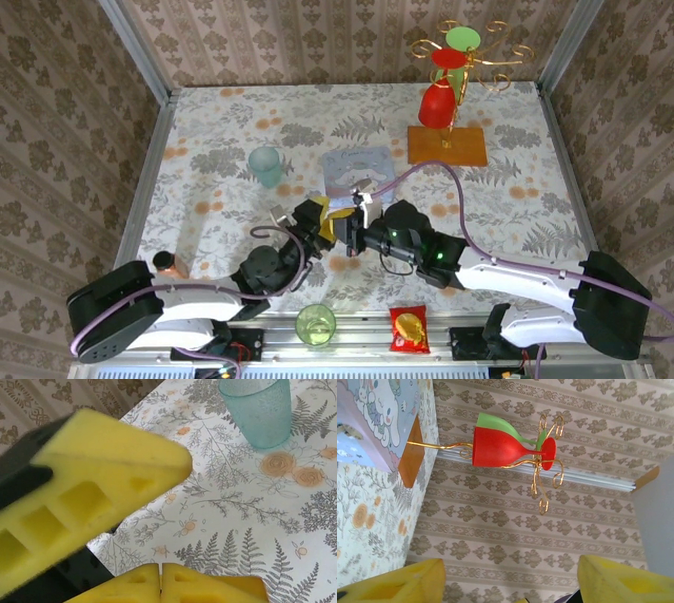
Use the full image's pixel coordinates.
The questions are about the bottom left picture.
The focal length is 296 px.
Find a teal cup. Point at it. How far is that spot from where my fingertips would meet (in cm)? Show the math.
Where the fingertips would meet: at (159, 579), depth: about 9.3 cm
Teal cup: at (257, 400), depth: about 31.2 cm
Forward = object depth - fingertip depth = 31.2 - 9.3 = 21.9 cm
Right of the fingertips: about 10.6 cm
Down from the fingertips: about -10.6 cm
Straight-line distance = sqrt(forward^2 + right^2 + down^2) = sqrt(21.9^2 + 10.6^2 + (-10.6)^2) = 26.5 cm
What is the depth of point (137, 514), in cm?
40.8
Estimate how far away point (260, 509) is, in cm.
32.5
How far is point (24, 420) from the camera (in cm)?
59.2
